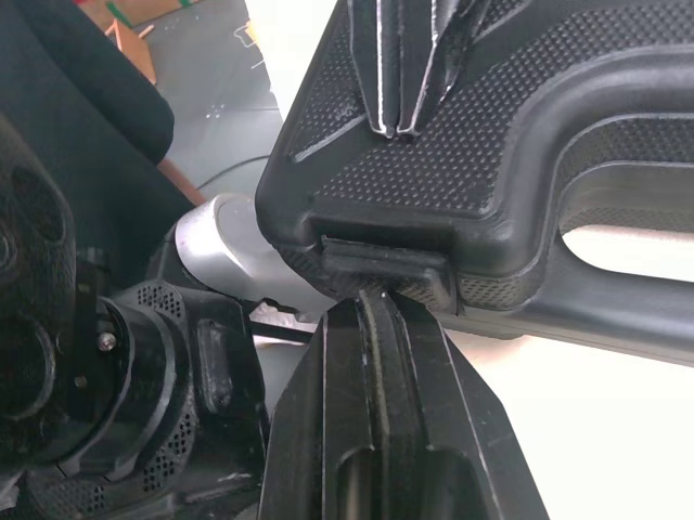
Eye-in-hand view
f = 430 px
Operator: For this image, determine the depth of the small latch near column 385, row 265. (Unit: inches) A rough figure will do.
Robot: 4 inches
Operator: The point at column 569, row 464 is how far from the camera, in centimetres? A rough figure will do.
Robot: 10 centimetres
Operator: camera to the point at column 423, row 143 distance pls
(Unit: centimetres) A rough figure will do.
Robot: 9 centimetres
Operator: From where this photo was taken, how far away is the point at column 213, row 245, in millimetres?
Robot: 312 millimetres
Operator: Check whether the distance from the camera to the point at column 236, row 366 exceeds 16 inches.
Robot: Nope
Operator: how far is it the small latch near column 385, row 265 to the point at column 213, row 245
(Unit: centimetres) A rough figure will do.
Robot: 24 centimetres
